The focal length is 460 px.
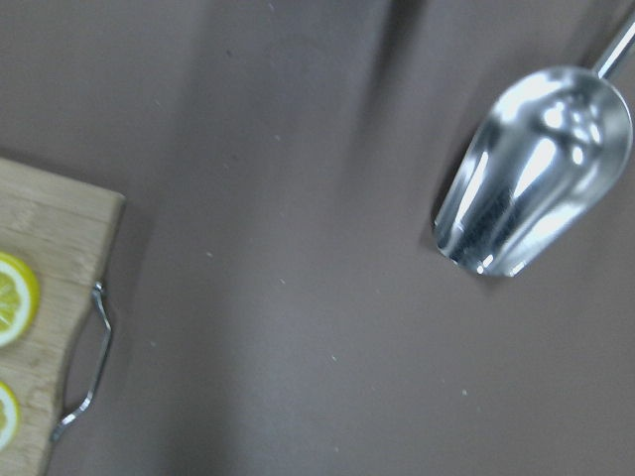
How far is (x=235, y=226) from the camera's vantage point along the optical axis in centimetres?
32.6

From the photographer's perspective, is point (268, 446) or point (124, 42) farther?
point (268, 446)

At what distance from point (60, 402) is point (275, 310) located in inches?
6.27

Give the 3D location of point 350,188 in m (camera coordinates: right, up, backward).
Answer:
(0.023, 0.034, -0.330)

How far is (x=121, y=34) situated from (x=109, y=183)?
10.3 cm

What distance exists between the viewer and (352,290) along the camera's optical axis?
33.5 centimetres

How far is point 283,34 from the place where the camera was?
0.321 metres

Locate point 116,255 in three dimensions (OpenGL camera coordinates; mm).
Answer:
(-141, -13, -321)

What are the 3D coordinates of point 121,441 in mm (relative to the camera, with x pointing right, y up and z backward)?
(-141, -147, -328)

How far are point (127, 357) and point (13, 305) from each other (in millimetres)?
80

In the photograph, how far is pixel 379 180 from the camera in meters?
0.331

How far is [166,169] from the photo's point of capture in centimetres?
32.0

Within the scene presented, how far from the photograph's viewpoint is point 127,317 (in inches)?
12.74

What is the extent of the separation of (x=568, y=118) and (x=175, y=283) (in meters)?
0.289

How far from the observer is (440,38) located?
12.93 inches

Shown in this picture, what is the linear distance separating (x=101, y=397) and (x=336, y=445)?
0.173 metres

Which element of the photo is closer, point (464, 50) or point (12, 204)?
point (12, 204)

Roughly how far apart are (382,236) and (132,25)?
0.227 meters

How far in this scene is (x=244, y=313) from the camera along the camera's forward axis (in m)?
0.330

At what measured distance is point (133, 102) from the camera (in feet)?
1.037

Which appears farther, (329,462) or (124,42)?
(329,462)
